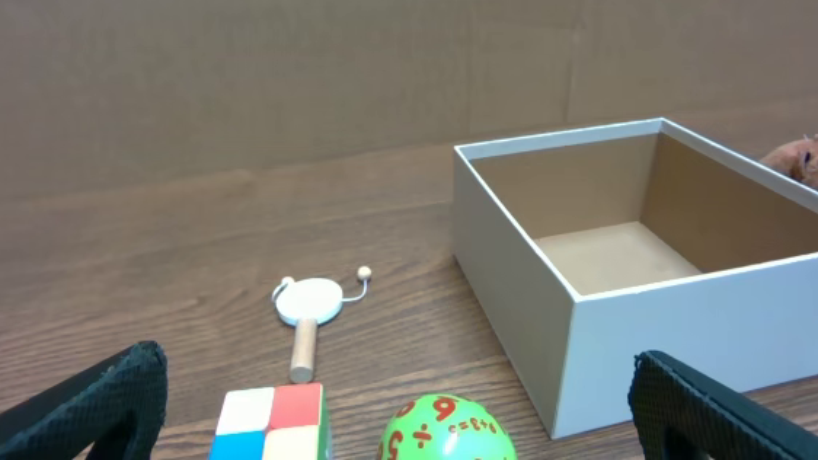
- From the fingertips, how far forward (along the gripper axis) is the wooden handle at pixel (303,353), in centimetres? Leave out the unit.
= 16.2
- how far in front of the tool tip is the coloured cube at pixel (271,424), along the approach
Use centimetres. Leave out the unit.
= 8.4
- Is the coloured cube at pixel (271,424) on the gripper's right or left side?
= left
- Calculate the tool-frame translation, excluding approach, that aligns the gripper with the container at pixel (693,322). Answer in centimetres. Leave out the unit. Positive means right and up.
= [14.5, -8.6]
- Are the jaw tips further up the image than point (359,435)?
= yes
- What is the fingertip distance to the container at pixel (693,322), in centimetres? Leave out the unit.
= 20.3
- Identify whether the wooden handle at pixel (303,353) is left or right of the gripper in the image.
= left
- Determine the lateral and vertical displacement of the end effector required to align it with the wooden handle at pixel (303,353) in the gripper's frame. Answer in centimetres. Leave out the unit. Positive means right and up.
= [-6.5, -15.3]
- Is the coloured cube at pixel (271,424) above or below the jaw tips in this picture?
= below
